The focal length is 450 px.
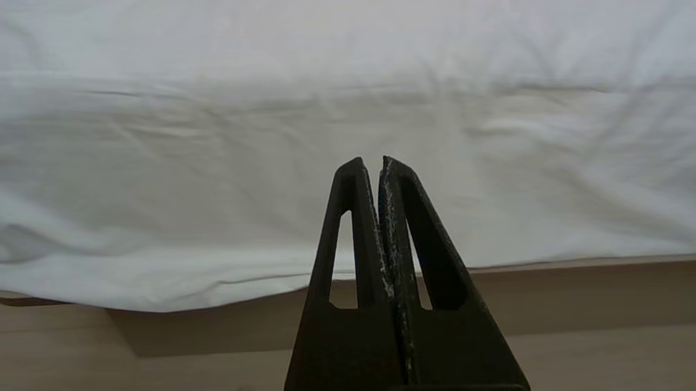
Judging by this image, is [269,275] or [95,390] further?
[95,390]

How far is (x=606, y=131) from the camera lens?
43.3cm

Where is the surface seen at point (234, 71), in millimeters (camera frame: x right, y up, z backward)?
(-99, 108, -393)

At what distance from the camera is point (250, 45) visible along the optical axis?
1.317ft

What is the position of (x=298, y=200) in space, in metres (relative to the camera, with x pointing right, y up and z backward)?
(-0.052, -0.005, -0.472)

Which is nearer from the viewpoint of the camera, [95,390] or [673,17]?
[673,17]

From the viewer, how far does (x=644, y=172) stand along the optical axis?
0.463 meters

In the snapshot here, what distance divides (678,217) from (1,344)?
40.95 inches

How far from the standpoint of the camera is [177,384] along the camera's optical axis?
0.738m

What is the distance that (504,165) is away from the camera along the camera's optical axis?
45.2 centimetres

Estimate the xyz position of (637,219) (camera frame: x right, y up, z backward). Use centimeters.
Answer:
(31.8, -2.6, -50.0)

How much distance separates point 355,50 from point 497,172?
18.5 centimetres

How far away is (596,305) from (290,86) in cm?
71.6

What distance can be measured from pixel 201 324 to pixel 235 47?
1.858ft

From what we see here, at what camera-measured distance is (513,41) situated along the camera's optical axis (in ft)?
1.334

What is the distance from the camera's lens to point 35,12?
420mm

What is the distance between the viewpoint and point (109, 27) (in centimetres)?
41.1

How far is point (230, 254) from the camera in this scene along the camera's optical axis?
51.8cm

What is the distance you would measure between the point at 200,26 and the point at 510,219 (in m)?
0.367

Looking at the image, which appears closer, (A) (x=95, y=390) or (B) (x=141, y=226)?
(B) (x=141, y=226)

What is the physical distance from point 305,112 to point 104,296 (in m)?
0.309
